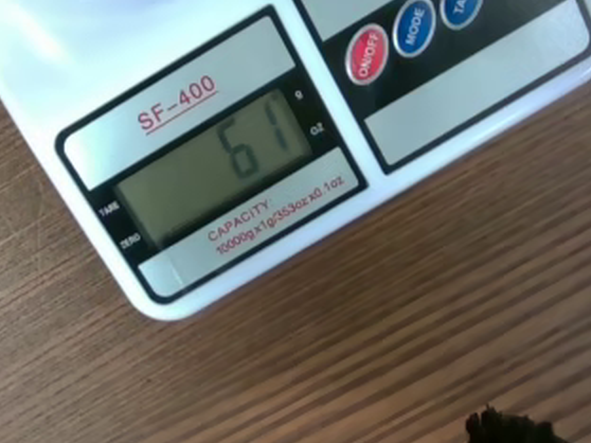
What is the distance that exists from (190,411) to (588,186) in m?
0.139

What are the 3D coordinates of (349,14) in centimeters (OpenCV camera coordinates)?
(1.3, -5.4, 16.4)

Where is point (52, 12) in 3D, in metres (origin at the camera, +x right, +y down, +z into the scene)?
(-0.062, -0.054, 0.150)

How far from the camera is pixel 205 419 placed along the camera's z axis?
0.621ft

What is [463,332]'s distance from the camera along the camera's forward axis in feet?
0.650

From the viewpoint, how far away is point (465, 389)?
0.656ft

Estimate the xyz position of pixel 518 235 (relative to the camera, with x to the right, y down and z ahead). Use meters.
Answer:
(0.066, 0.004, 0.198)

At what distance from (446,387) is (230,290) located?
0.254ft

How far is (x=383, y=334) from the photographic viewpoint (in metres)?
0.195

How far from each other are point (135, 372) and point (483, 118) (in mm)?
125

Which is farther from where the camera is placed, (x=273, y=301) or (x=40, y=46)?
(x=273, y=301)

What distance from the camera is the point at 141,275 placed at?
165mm

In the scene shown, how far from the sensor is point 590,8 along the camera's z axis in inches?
6.97

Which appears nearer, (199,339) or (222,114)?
(222,114)

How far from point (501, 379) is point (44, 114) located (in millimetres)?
157

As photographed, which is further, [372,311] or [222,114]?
[372,311]

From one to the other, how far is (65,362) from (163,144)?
0.076 metres

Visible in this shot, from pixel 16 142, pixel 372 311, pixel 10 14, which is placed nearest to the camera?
pixel 10 14

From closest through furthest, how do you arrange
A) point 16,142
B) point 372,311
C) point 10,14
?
point 10,14 → point 16,142 → point 372,311

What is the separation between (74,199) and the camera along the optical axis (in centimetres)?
15.8

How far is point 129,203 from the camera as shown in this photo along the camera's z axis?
0.161 metres

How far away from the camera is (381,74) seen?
0.553 feet

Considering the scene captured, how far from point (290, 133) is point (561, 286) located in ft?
0.325
